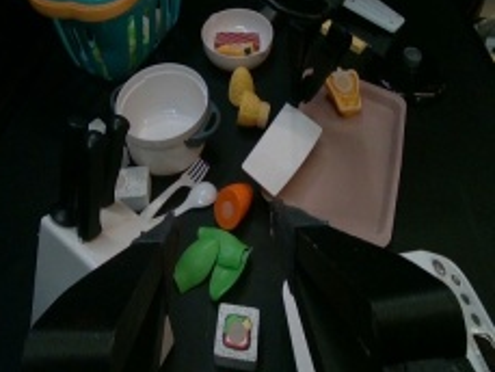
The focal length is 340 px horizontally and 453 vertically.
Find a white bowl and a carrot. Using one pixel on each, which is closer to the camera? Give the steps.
White bowl: at (167, 102), depth ≈ 50.8 cm
Carrot: at (230, 206), depth ≈ 40.0 cm
Depths: 40.0 < 50.8
Closer to the camera: carrot
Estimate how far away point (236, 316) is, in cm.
33.7
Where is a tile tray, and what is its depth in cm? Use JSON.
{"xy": [357, 171], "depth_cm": 44.7}
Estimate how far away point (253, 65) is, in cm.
56.0
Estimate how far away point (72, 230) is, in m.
0.258
